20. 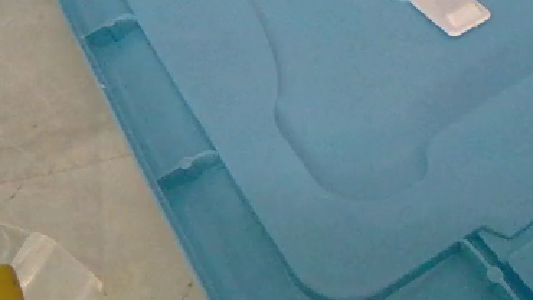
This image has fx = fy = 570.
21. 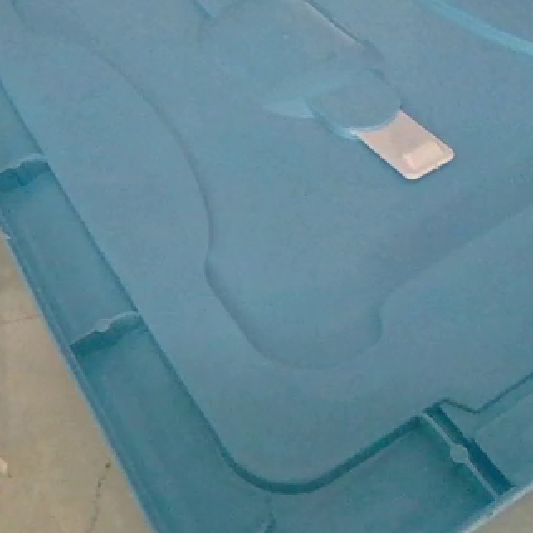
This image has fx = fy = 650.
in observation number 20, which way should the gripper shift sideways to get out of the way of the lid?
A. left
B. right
A. left
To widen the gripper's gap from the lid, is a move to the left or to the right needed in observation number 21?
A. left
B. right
A. left
